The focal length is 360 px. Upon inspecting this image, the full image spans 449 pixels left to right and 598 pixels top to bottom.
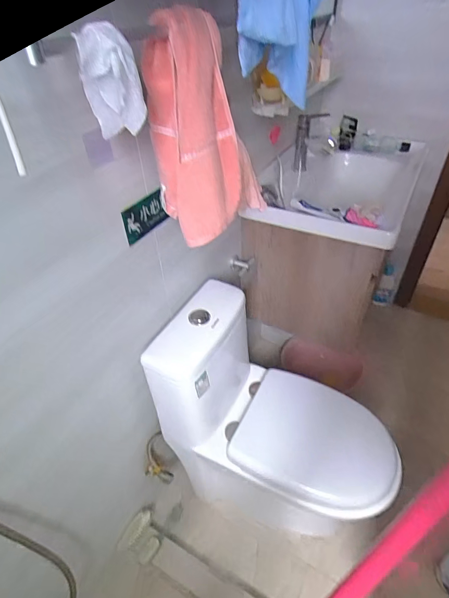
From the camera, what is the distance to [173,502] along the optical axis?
48.24 inches

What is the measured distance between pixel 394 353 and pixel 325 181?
2.866 feet

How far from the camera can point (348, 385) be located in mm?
1553

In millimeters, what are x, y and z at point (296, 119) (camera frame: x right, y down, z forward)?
(238, -593, 1181)

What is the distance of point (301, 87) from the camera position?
794 mm

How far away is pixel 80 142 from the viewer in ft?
1.911

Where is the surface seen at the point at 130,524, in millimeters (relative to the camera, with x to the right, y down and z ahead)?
(-296, 710, 1127)

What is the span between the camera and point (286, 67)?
68.2cm

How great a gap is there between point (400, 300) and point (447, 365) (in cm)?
43.5

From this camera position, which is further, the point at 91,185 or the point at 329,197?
the point at 329,197

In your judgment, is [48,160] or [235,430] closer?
[48,160]

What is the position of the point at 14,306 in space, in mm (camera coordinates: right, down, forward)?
(-413, 15, 704)

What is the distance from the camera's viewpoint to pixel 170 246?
0.900 meters

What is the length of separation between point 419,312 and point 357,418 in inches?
47.46

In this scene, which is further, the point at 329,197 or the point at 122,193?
the point at 329,197

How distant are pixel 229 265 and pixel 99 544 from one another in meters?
0.947

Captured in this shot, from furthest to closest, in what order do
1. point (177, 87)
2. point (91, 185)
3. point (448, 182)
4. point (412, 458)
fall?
point (448, 182)
point (412, 458)
point (91, 185)
point (177, 87)

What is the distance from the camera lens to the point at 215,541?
3.763ft

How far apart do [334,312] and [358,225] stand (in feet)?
1.153

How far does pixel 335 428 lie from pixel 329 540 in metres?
0.449

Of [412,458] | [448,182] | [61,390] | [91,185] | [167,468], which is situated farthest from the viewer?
[448,182]

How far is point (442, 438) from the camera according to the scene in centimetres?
136.8

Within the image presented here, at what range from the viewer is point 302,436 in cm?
98.0
